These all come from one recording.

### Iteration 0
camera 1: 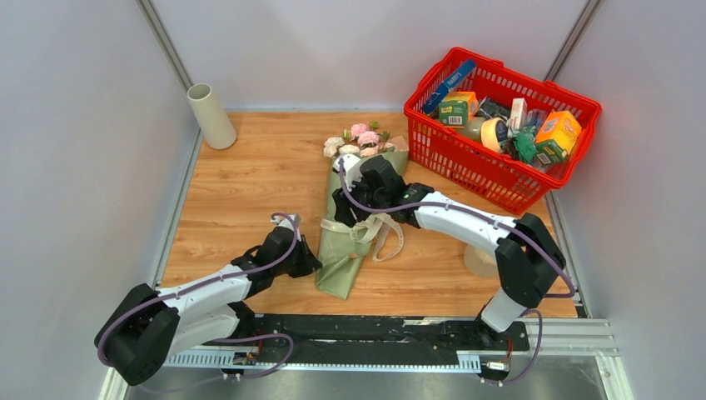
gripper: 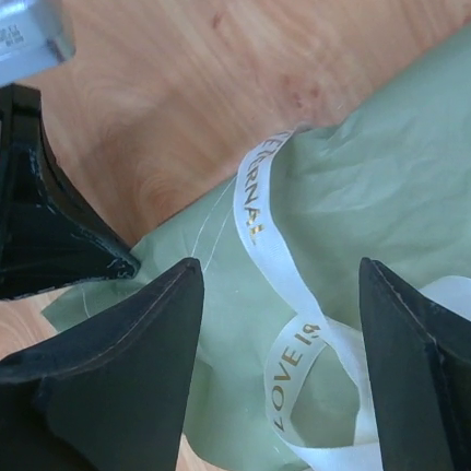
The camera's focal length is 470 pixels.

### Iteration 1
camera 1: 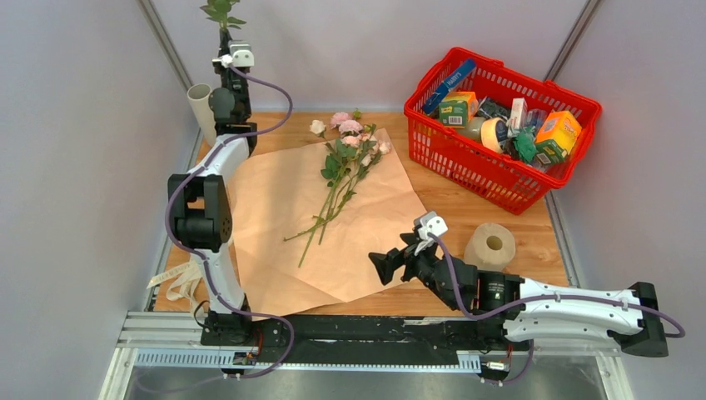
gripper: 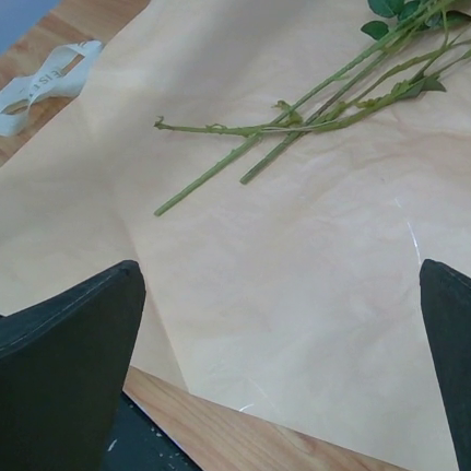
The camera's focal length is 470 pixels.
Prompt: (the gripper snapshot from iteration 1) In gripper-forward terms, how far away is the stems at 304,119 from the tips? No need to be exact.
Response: 27cm

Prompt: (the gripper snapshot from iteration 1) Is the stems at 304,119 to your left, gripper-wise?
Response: no

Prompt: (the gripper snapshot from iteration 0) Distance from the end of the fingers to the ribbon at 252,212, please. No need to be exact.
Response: 7cm

